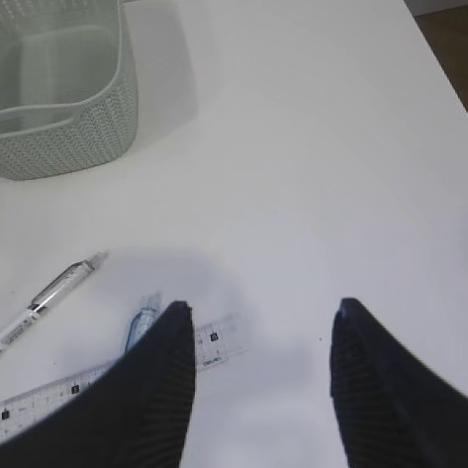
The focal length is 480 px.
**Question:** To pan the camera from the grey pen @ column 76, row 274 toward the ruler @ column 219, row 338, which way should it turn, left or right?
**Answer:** right

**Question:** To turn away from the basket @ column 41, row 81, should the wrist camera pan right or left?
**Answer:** right

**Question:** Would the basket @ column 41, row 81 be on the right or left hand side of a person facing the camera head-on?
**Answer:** right

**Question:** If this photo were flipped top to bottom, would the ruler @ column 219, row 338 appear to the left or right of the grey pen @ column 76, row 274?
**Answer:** right

